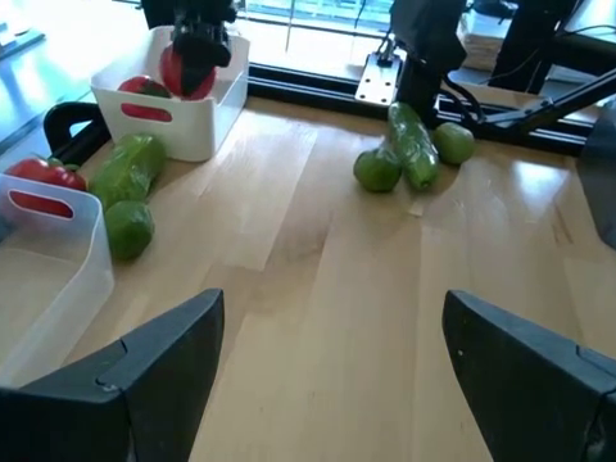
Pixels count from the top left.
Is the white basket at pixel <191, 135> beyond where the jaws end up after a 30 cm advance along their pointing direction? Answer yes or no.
yes
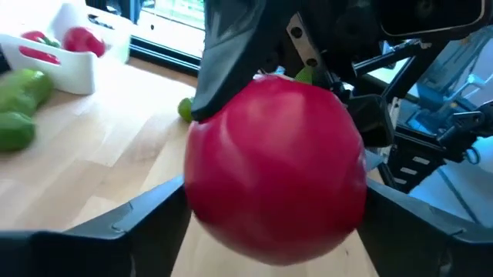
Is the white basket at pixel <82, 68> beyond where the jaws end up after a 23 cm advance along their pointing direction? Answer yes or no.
yes
